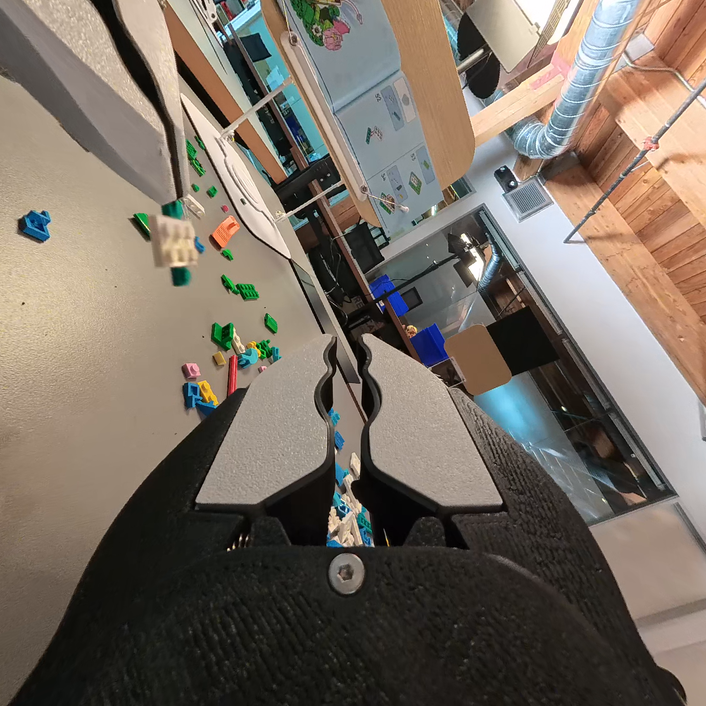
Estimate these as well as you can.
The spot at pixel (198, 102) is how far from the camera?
From the viewpoint of this photo, the spot at pixel (198, 102) is 0.51 m away.
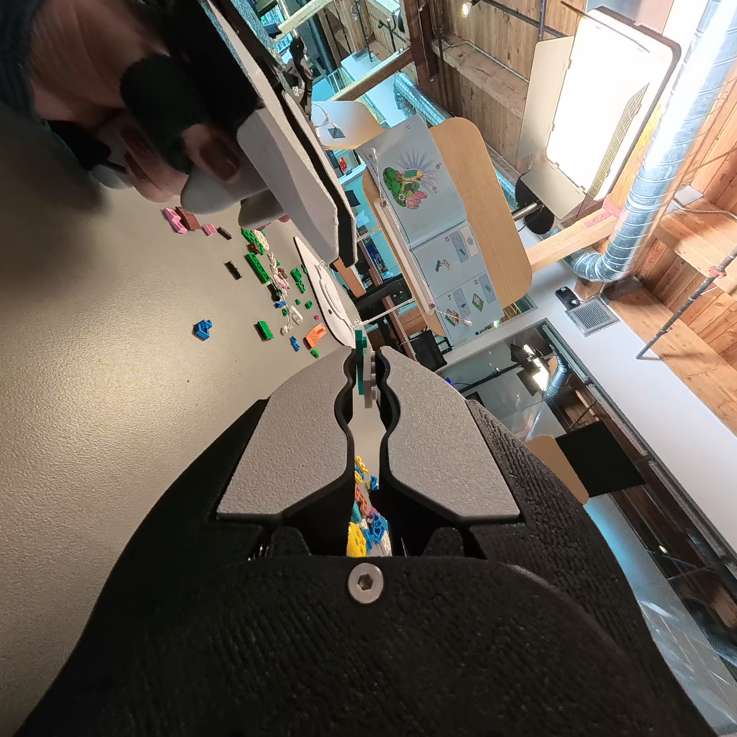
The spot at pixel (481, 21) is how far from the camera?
From the viewpoint of this photo, the spot at pixel (481, 21) is 4.03 m away.
